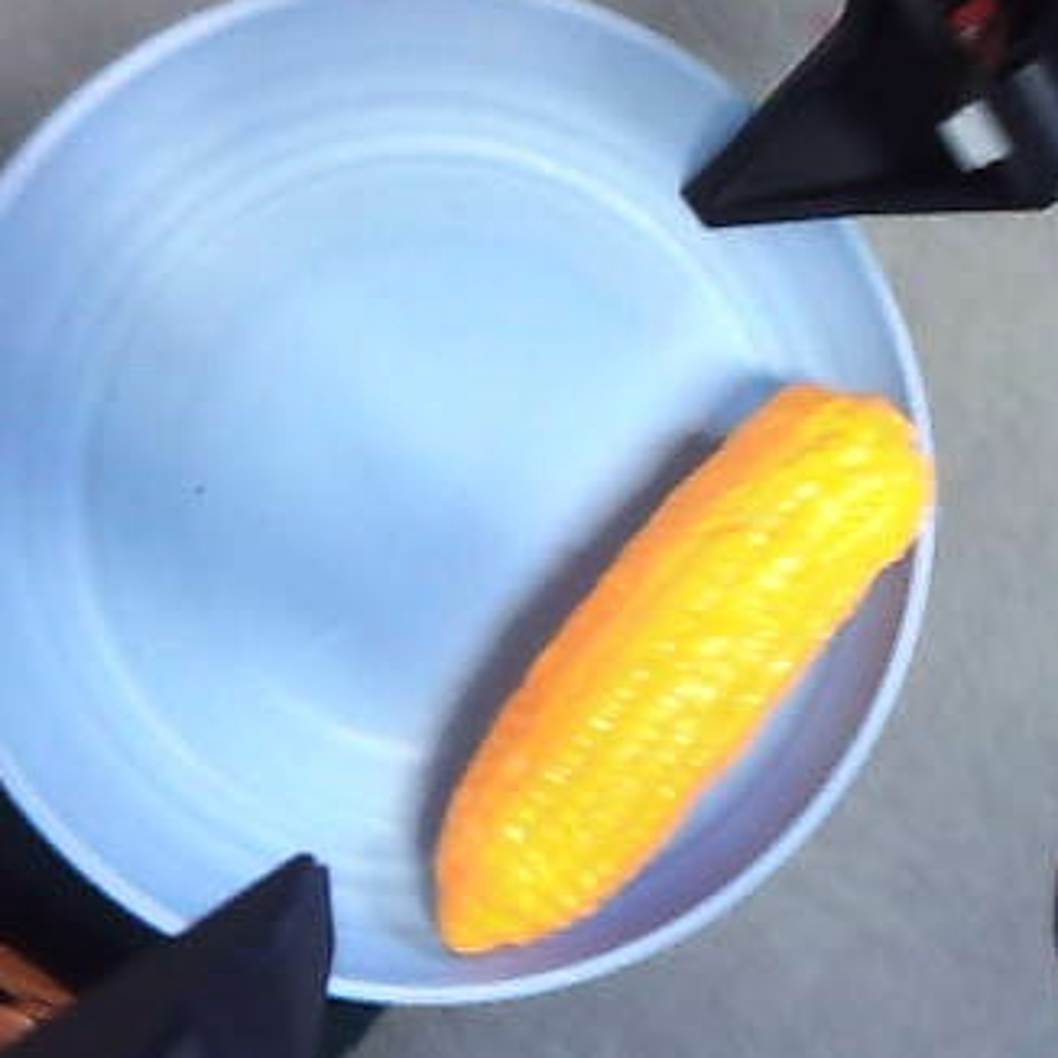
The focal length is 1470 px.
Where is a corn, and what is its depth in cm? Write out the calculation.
Pixel: (722, 598)
Edge pixels: (582, 604), (749, 739)
Size in the image = √((749 - 582)² + (739 - 604)²) = 215 px
Actual size ≈ 5.0 cm
Depth = focal length · actual size / size in the image = 1470 · 5.0 / 215 = 34.2 cm
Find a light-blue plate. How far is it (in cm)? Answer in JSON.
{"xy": [339, 322], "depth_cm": 36.4}
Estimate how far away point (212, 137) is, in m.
0.35
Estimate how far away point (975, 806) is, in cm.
39.8
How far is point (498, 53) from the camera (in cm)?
36.0
